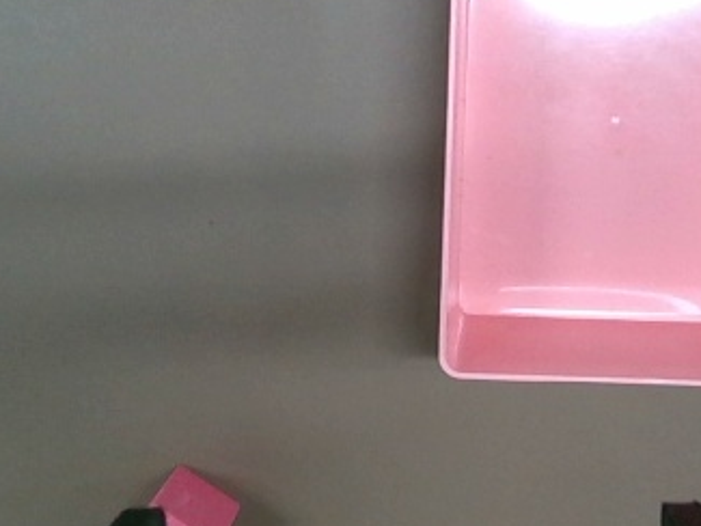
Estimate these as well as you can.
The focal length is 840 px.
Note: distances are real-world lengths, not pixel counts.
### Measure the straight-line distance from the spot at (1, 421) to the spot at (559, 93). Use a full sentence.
Measured point to point, the spot at (1, 421) and the spot at (559, 93) are 0.508 m apart.

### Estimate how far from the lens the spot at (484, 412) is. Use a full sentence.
The spot at (484, 412) appears at a camera distance of 0.654 m.

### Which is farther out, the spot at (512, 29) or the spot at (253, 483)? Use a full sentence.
For the spot at (512, 29) versus the spot at (253, 483), the deeper object is the spot at (253, 483).

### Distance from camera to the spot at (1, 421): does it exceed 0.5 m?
Yep

